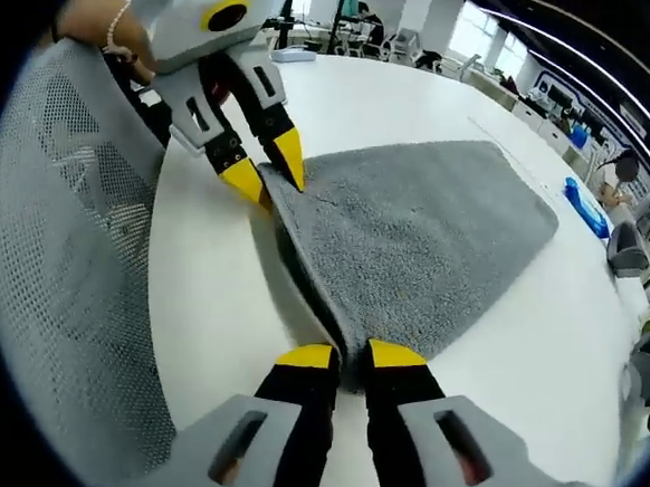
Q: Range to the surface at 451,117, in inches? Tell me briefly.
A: 14.8 inches from the camera.
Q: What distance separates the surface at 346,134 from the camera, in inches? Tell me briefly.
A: About 10.0 inches from the camera.
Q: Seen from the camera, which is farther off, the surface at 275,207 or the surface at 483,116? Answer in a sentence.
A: My answer is the surface at 483,116.
